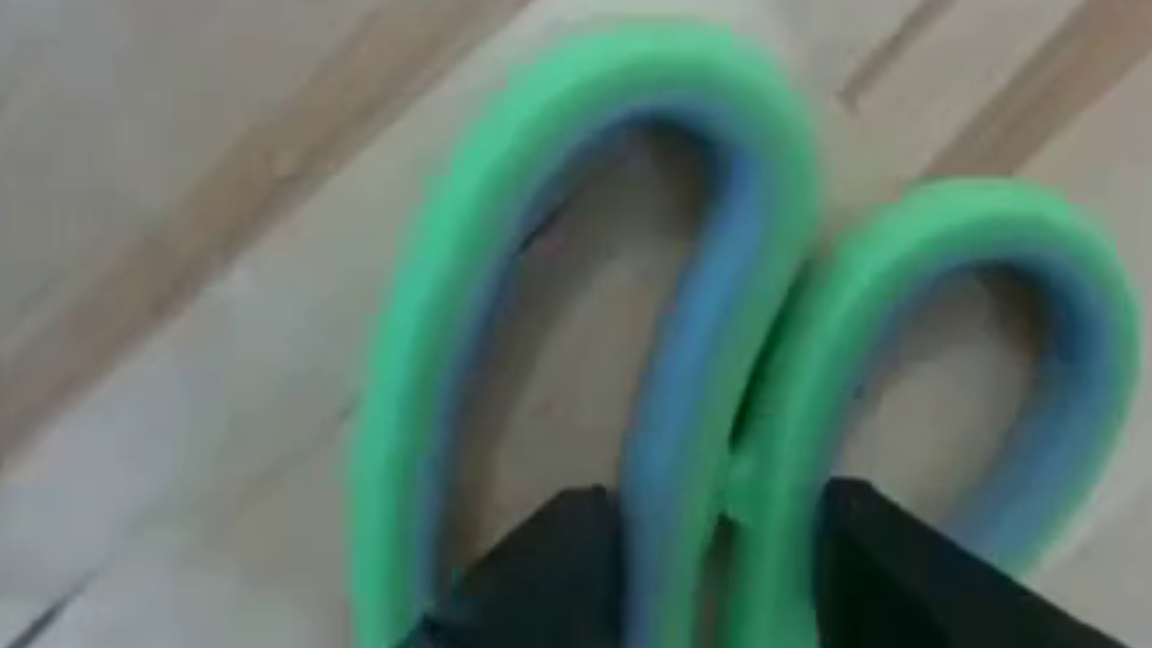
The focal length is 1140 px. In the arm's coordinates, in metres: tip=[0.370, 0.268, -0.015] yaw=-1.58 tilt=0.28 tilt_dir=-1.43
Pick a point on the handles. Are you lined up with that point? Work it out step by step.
Handles: pixel (705, 457)
Spot straight below the gripper: (733, 537)
Gap right in the image ≈ -0.007 m
Gap up in the image ≈ 0.015 m
Image right, in the arm's axes = (cos(yaw), sin(yaw)) = (cos(-1.58), sin(-1.58)) = (-0.009, -1.000)
Image up, in the arm's axes = (-sin(yaw), cos(yaw)) = (1.000, -0.009)
Move = gap right · image right + gap up · image up = -0.007 · (-0.009, -1.000) + 0.015 · (1.000, -0.009) = (0.015, 0.007) m
New position = tip + move = (0.370, 0.268) + (0.015, 0.007) = (0.385, 0.275) m
Distance to move = √(0.015² + 0.007²) = 0.017 m
Lined up (within 0.02 m)? 0.017 < 0.02, so yes
